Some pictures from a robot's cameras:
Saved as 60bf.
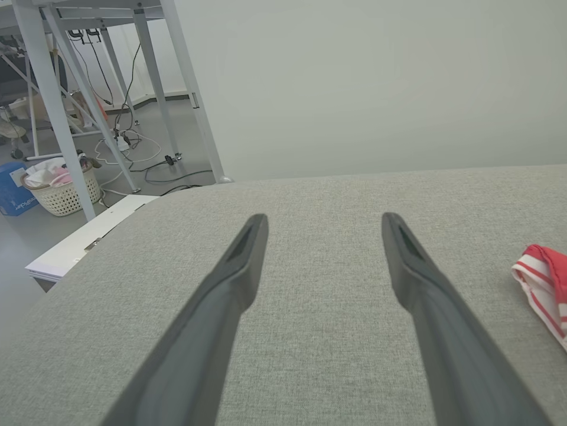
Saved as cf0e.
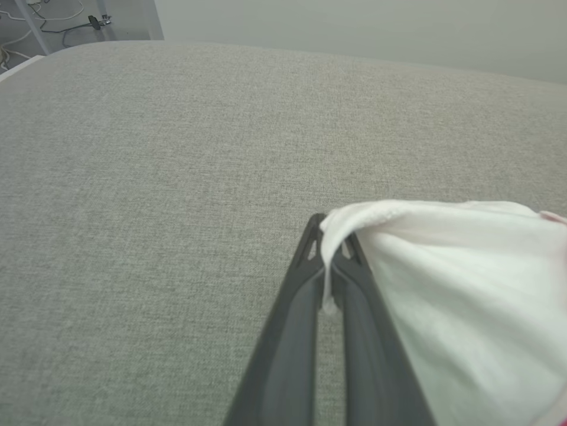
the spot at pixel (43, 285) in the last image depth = 6in
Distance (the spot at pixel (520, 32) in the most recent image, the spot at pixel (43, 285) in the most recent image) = 28in
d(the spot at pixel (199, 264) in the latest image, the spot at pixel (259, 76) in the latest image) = 8in
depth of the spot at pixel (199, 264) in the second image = 6in
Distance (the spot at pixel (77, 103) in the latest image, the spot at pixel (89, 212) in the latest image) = 5in
